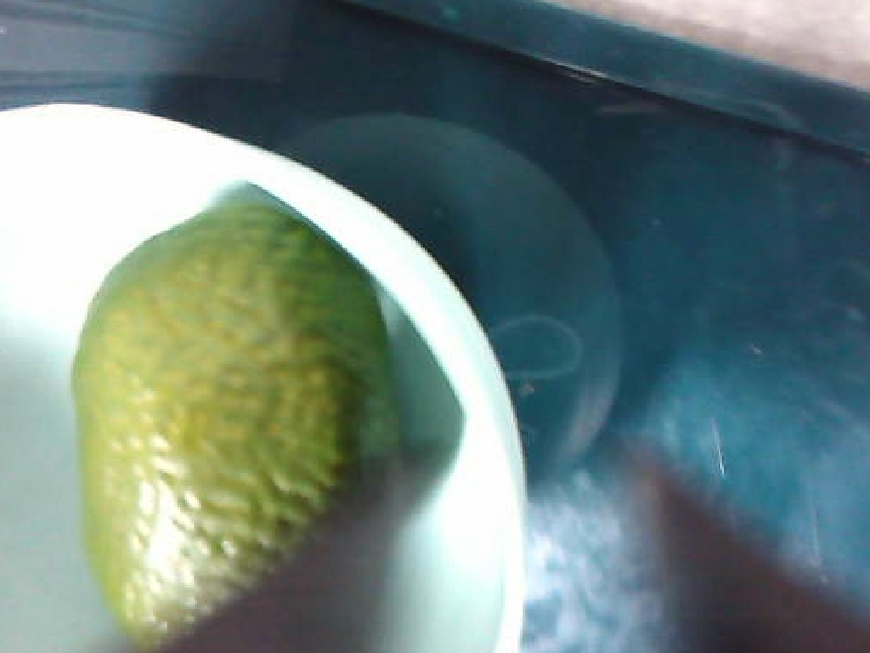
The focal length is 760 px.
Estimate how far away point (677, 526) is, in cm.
9.1
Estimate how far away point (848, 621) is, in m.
0.072
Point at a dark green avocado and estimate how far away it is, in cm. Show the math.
Location: (226, 410)
Opposite edges: (82, 532), (351, 258)
Span in the image = √((351 − 82)² + (532 − 258)²) = 384 px
Actual span ≈ 5.9 cm
Distance = focal length × actual span ÷ span in the image = 760 × 5.9 ÷ 384 = 11.7 cm
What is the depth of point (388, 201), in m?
0.149
